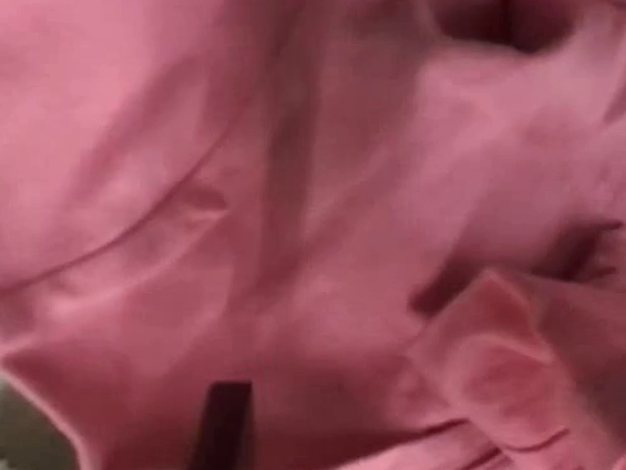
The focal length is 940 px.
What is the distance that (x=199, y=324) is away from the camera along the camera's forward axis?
0.190m

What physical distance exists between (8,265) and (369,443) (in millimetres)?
80

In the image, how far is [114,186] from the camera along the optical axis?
18.4 centimetres

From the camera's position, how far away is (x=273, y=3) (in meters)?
0.184

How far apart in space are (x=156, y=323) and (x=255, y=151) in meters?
0.040

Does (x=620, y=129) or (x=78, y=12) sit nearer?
(x=78, y=12)

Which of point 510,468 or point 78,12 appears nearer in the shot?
point 78,12

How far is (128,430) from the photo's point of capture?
0.189 metres

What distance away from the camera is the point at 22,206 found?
0.594ft

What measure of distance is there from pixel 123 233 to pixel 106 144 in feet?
0.059

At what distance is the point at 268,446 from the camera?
188 mm

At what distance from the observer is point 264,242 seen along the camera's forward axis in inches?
7.43

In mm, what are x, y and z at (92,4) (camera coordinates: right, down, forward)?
(-40, -42, 175)

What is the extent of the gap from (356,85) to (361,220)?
0.026 m

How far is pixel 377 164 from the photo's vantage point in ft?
0.598

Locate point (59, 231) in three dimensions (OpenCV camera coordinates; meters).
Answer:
(-0.049, -0.001, 0.184)

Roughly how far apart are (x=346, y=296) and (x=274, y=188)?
0.026m

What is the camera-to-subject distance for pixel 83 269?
185 millimetres

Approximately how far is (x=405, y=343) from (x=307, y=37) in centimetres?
6.4

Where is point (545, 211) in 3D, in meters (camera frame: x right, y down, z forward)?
(0.050, -0.005, 0.199)
